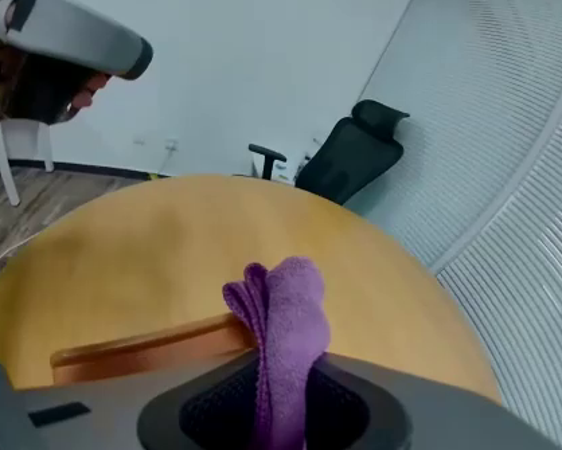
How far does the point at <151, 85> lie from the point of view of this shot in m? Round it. 1.17
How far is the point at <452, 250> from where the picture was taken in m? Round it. 0.64
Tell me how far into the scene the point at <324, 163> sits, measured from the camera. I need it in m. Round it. 1.19
